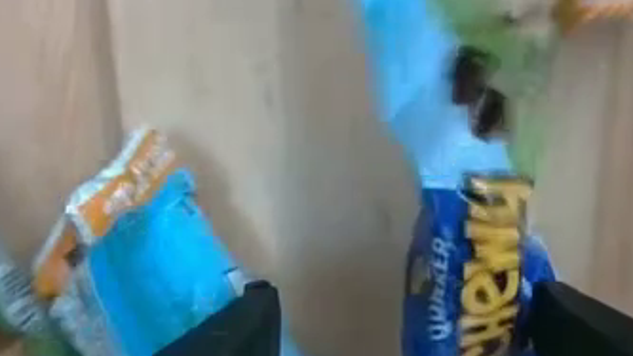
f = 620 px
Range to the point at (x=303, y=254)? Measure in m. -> About 0.123 m.
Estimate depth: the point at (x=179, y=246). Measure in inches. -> About 4.6 in.
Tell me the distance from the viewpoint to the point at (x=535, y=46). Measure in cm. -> About 9.2 cm.
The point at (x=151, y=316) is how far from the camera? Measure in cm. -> About 11.2 cm.
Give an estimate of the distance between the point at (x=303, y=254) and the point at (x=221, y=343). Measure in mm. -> About 45 mm.
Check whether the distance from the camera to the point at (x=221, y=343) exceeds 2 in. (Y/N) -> Y.
